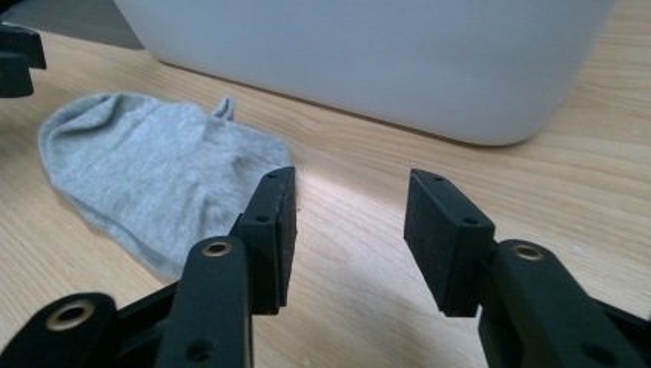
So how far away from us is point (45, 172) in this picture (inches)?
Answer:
7.9 inches
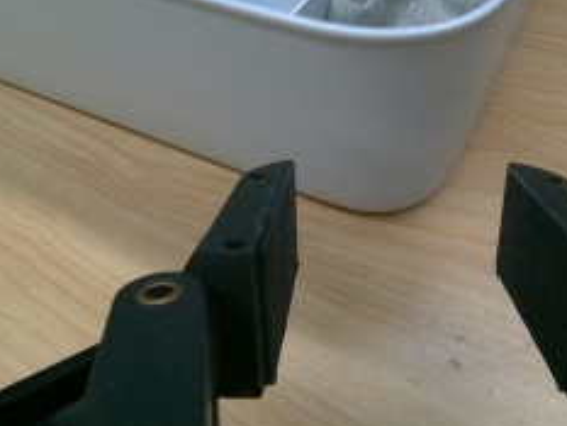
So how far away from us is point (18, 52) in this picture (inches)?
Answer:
8.1 inches
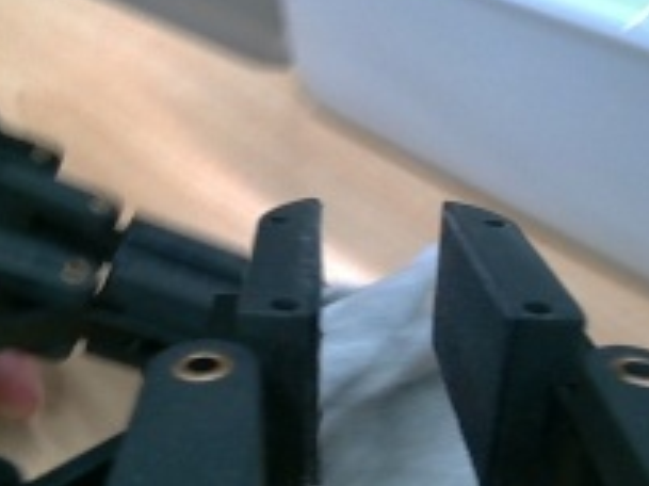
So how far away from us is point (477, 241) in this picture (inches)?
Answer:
3.5 inches
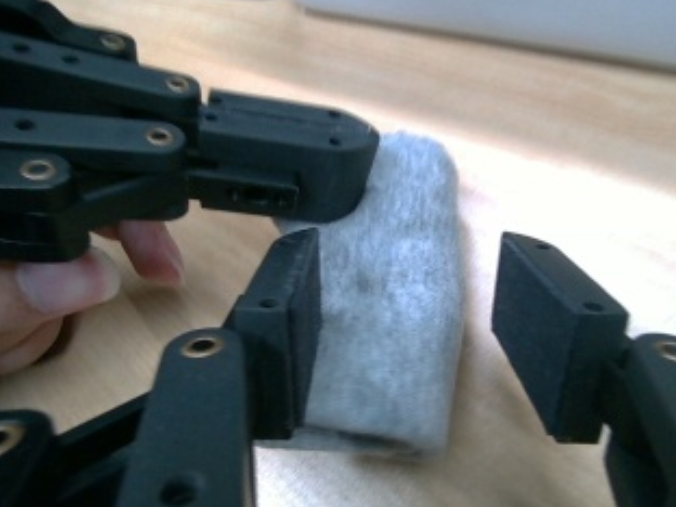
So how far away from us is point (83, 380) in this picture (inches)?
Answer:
6.2 inches
